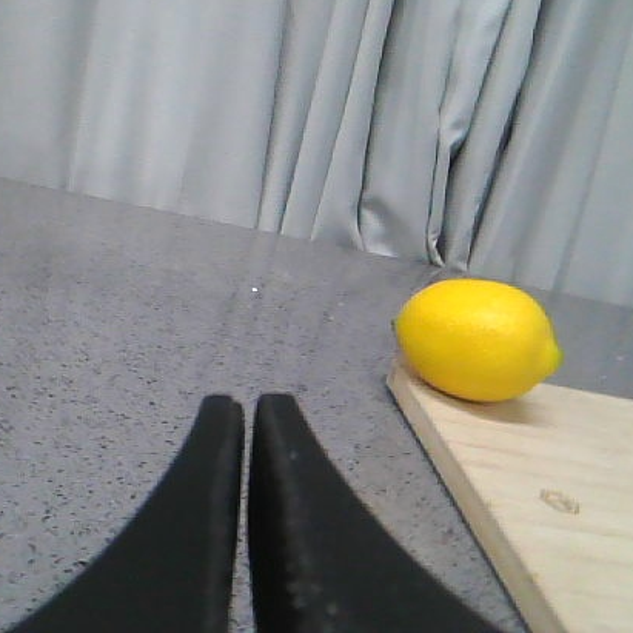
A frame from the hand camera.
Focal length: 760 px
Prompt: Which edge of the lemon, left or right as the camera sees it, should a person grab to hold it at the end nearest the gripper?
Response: left

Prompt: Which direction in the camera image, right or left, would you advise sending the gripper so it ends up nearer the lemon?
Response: right

